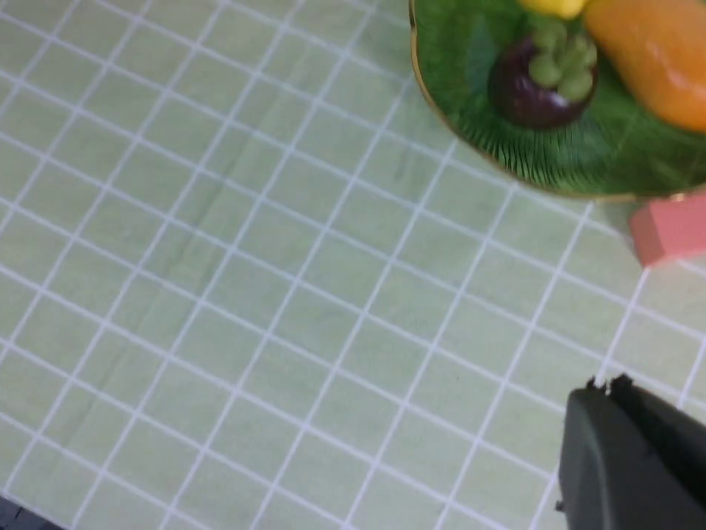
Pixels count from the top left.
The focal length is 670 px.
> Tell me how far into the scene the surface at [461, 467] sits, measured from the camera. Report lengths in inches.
15.5 inches.
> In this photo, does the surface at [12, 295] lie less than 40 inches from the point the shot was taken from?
Yes.
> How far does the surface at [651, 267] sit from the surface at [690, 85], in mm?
109 millimetres.
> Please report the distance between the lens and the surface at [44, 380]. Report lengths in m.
0.418 metres.
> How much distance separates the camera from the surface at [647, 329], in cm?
40.9 centimetres.
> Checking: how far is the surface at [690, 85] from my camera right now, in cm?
38.9 centimetres.
